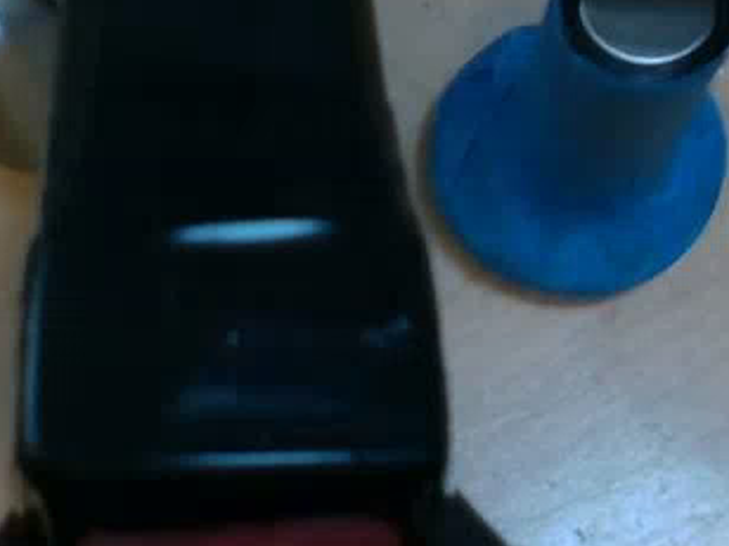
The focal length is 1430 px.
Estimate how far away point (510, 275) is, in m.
0.249
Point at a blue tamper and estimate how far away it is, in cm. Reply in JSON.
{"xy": [578, 131], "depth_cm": 21.4}
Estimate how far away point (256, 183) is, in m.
0.089
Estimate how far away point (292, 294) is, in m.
0.085
